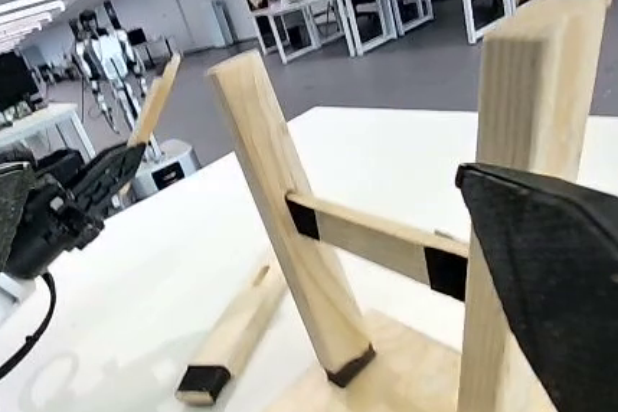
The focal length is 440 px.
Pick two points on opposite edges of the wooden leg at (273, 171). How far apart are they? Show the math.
Physical size ≈ 22.4 cm
Endpoints: (230, 59), (354, 376)
Size in the image = √((354 − 230)² + (376 − 59)²) = 340 px
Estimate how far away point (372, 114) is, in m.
0.787
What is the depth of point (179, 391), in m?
0.337
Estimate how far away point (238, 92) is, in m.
0.258
